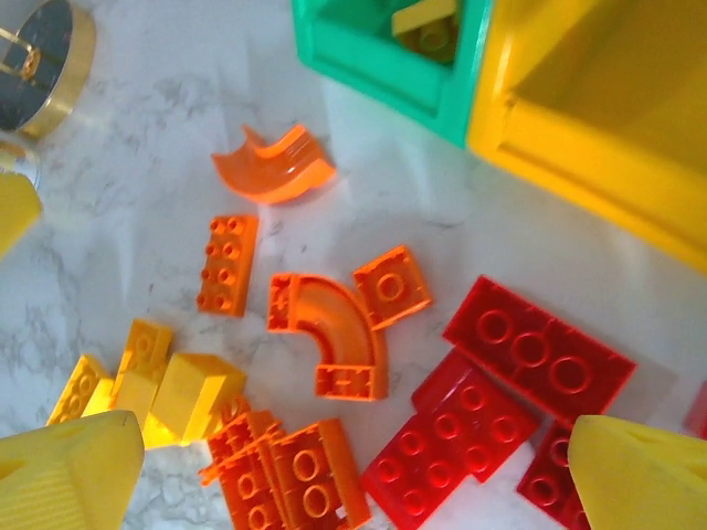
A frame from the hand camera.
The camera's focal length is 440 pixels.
Input: how much to nudge the hand left or right for the orange curved arch brick near (x=266, y=173)
Output: Something like 5.5 centimeters to the left.
Input: Looking down the gripper's axis, how far ahead of the tips is the orange square brick near (x=391, y=286)?
Output: About 11.9 centimeters along the axis.
Input: gripper cam: up or down to line up with the orange curved arch brick near (x=266, y=173)?
Output: The gripper should go up.
Input: How far forward, along the gripper's axis, is the orange curved arch brick near (x=266, y=173) from the tips of the jaws?
Output: 19.2 centimeters more.
